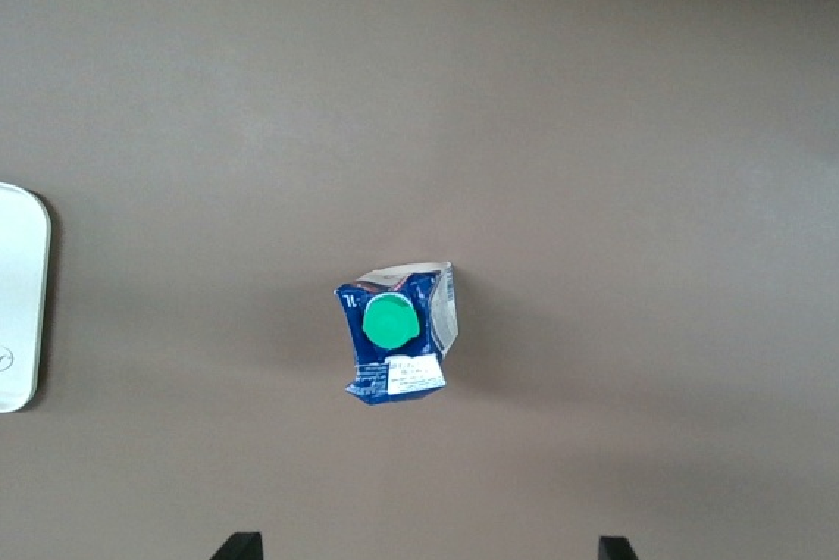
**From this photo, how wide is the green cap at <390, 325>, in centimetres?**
I'd estimate 3.4 cm.

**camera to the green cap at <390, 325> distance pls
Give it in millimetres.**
The depth is 346 mm.

